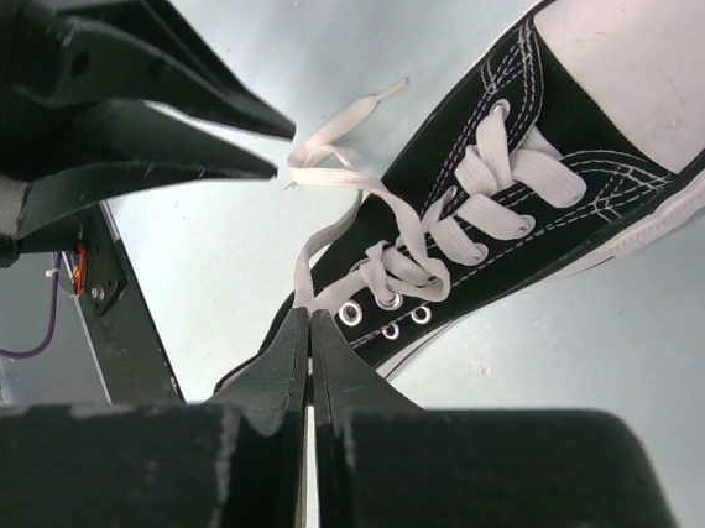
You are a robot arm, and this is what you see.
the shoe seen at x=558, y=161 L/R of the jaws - Right
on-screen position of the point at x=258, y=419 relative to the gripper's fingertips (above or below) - Below
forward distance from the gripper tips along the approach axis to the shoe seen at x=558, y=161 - 29 mm
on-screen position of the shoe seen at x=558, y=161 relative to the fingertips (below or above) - Above
